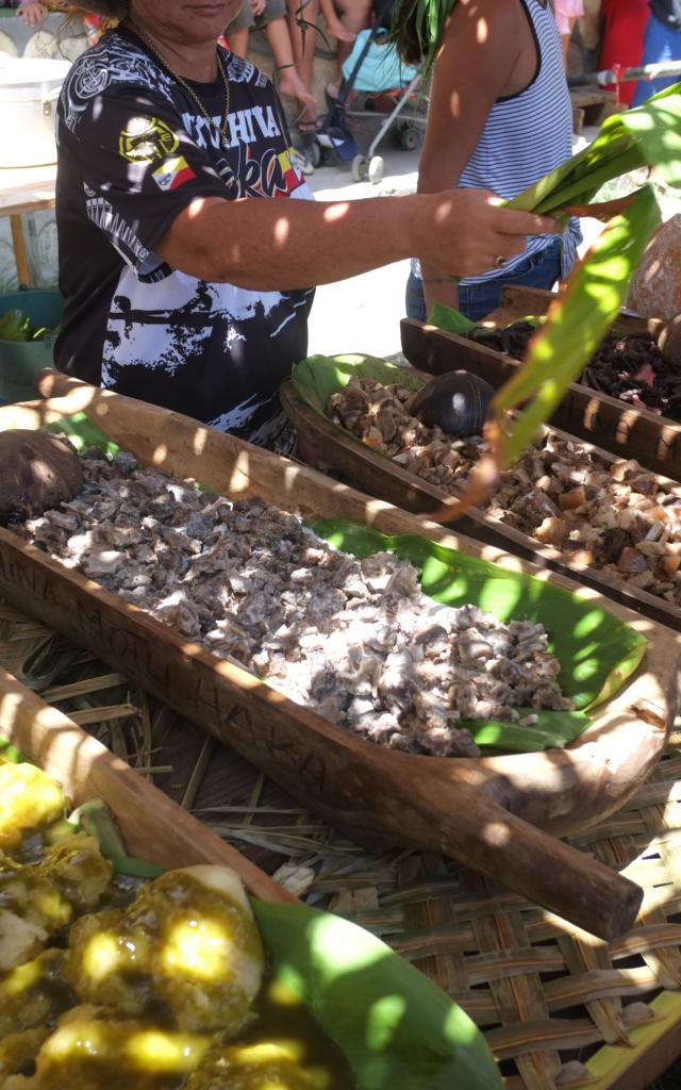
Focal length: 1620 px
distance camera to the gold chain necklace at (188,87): 2234 mm
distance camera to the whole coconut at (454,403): 2372 mm
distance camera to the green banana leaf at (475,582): 1924 mm
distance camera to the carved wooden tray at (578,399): 2454 mm
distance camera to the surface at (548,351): 1388 mm
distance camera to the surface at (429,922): 1648 mm
